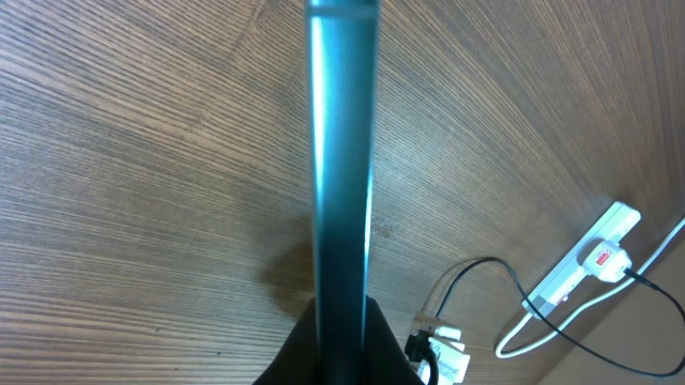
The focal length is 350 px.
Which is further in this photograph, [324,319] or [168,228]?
[168,228]

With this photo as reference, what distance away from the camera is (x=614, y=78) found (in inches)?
13.51

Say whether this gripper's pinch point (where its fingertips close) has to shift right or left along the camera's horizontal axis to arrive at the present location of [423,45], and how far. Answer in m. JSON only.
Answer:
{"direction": "right", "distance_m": 0.055}

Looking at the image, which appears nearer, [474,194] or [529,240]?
[474,194]

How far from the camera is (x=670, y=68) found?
0.377 m

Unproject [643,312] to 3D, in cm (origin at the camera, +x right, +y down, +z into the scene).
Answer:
(63.4, 25.1, 72.3)

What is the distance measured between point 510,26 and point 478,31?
2.9 centimetres

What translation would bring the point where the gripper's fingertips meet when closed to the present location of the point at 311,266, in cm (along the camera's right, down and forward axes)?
(-2.5, 2.8, 19.7)

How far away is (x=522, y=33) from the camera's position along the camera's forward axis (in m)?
0.265

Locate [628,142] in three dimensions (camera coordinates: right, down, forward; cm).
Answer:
(35.0, -6.2, 42.1)

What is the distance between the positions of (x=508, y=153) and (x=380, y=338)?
0.309m

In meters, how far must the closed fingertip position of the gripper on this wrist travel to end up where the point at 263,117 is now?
0.149

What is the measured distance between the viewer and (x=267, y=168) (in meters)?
0.229

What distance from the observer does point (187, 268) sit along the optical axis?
24.2 cm

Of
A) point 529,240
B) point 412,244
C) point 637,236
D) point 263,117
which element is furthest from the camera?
point 637,236

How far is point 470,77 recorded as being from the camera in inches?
10.40

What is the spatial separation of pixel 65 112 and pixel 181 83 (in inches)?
2.17

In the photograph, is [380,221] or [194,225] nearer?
[194,225]

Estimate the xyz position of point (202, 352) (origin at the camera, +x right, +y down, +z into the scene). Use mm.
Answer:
(-118, 133, 289)

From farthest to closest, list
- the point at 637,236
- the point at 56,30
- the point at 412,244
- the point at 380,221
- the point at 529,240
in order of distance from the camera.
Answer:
the point at 637,236
the point at 529,240
the point at 412,244
the point at 380,221
the point at 56,30

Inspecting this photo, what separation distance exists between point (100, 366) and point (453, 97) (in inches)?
13.05

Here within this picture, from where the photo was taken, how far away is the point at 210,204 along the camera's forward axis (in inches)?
8.85

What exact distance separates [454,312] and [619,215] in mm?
272

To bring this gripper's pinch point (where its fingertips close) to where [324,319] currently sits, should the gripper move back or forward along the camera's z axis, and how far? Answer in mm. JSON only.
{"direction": "back", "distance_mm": 32}

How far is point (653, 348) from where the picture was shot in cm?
69.6

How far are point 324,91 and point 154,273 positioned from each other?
0.766ft

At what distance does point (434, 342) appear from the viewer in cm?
26.0
